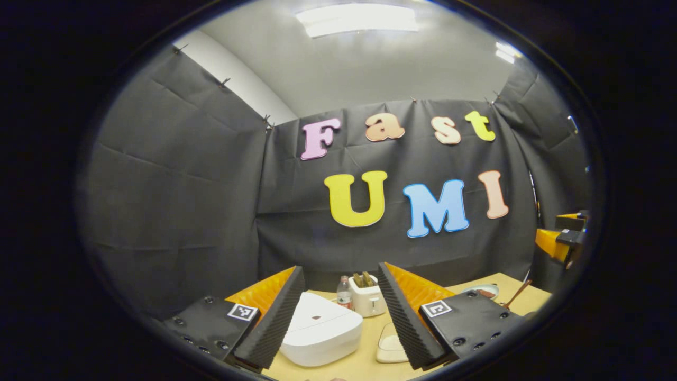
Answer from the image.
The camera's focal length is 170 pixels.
Q: What is the Euclidean distance between the bottle at 344,293 and the toaster at 367,300?
A: 4.4 inches
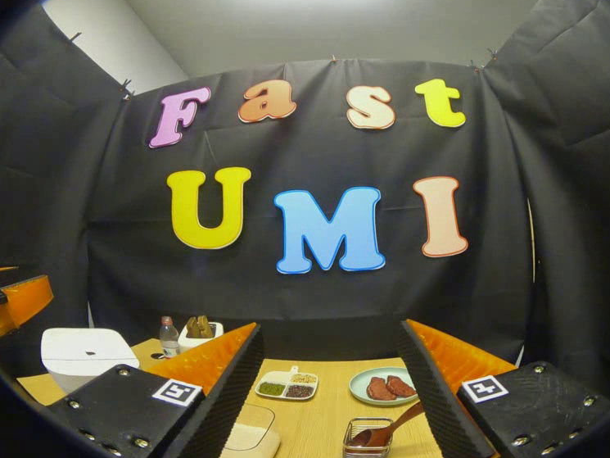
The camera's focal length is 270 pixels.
Q: What is the Euclidean distance between the spot at pixel 517,285 and the spot at pixel 413,166?
A: 24.6 inches
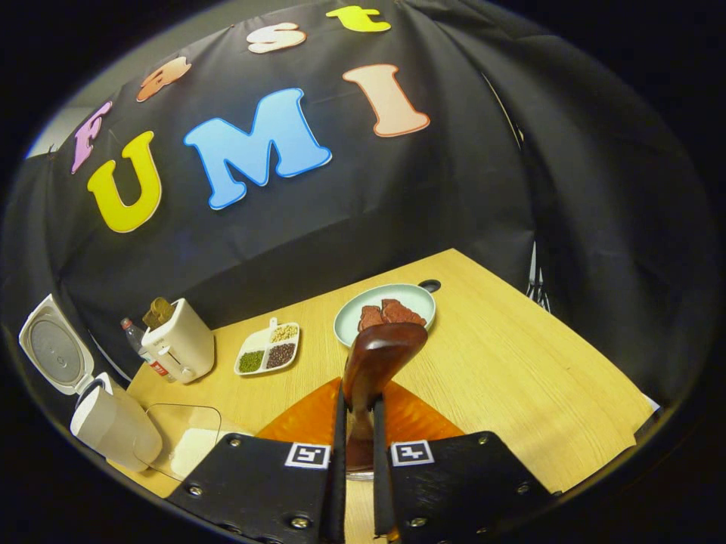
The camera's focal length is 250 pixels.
Q: What is the Euclidean distance between the pale wooden table at 522,378 and the spot at pixel 286,384?
A: 15.2 inches
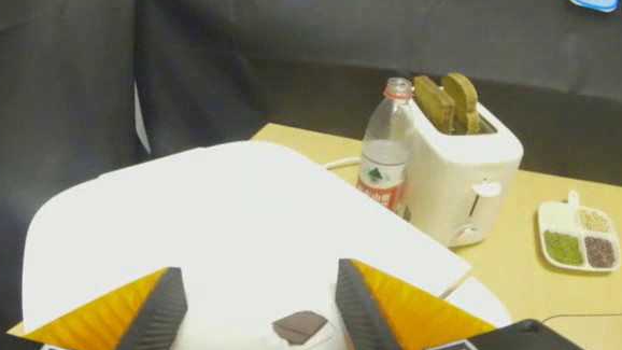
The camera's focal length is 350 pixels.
Q: What is the Euclidean distance between the spot at pixel 48,13 and the white toaster at 456,172?
A: 31.6 inches
